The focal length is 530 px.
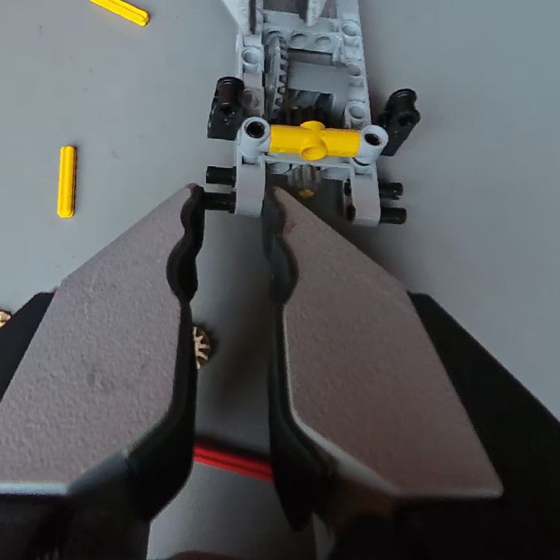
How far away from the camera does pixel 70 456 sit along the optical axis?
6.7 centimetres

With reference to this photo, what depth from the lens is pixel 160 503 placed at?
7.7cm

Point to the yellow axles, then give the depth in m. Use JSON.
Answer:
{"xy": [67, 182], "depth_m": 0.156}

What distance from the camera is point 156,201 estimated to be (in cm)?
16.1

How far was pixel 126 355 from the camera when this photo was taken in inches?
3.21

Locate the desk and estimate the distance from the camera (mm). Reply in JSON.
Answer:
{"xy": [16, 90], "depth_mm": 167}

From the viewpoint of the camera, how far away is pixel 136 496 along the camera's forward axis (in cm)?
7.1

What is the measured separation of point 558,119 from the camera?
0.173m

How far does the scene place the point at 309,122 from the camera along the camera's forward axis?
0.139m

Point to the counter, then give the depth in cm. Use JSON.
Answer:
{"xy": [525, 90], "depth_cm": 17.5}

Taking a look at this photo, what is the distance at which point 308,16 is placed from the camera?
0.468ft
